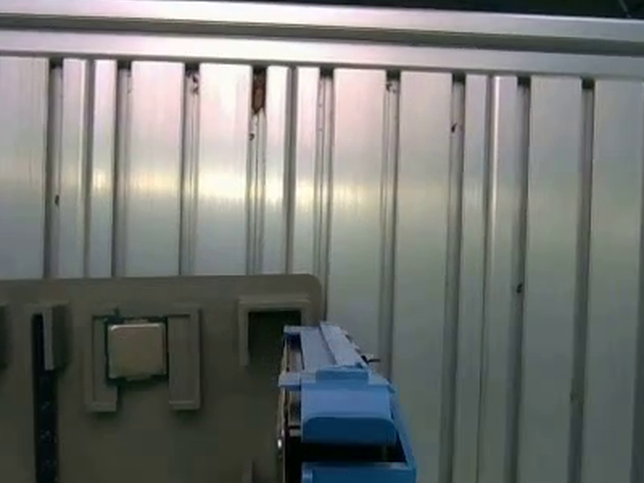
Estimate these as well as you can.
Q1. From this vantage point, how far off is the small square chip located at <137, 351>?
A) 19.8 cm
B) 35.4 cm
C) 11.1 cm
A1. B

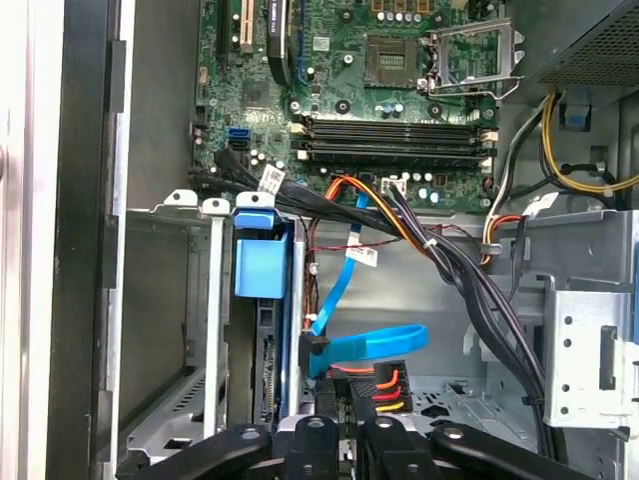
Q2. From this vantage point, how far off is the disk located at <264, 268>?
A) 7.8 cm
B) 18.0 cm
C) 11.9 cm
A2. B

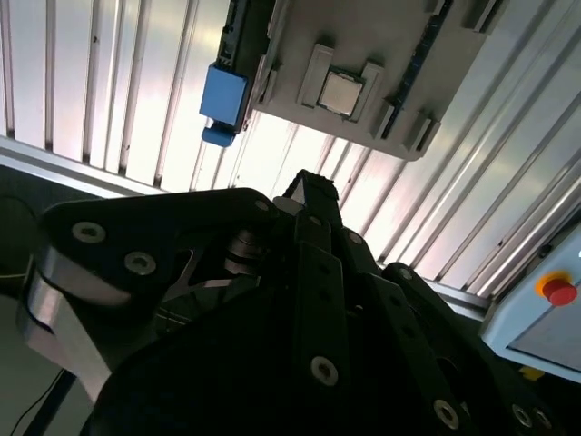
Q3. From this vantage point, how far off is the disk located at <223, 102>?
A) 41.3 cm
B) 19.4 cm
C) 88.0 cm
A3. B

